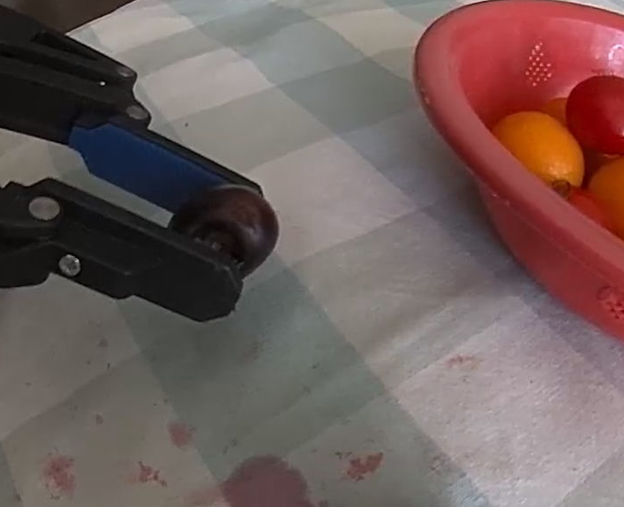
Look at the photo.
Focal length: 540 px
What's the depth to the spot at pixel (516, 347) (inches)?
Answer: 6 inches
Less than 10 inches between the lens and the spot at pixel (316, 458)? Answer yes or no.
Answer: Yes
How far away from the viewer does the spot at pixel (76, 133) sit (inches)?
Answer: 6 inches
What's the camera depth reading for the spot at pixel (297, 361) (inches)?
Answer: 6 inches
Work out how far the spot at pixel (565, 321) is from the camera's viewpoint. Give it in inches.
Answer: 6 inches
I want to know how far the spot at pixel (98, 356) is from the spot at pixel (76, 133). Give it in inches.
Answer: 3 inches
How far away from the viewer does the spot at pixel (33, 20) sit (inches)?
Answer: 6 inches
